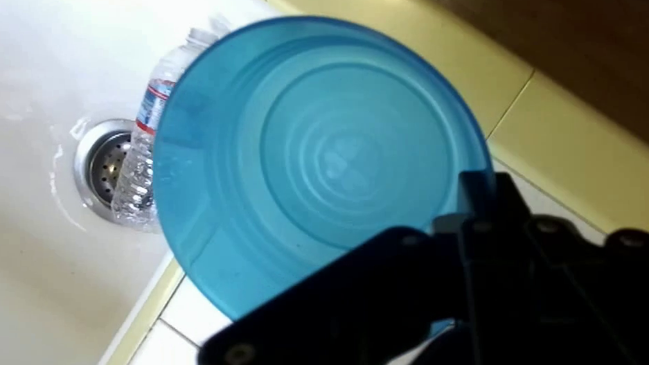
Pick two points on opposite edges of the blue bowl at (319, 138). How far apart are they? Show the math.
Actual size ≈ 12.1 cm
Edge pixels: (158, 211), (443, 77)
Size in pixels = √((443 - 158)² + (211 - 77)²) = 315 px
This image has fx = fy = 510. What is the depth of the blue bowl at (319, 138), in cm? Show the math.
Distance from the camera = focal length × actual size / size in pixels = 510 × 12.1 / 315 = 19.6 cm
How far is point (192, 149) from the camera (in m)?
0.195
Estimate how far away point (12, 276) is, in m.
0.537
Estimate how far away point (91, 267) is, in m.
0.534
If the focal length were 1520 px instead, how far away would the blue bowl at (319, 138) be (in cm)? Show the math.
Distance from the camera = focal length × actual size / size in pixels = 1520 × 12.1 / 315 = 58.4 cm
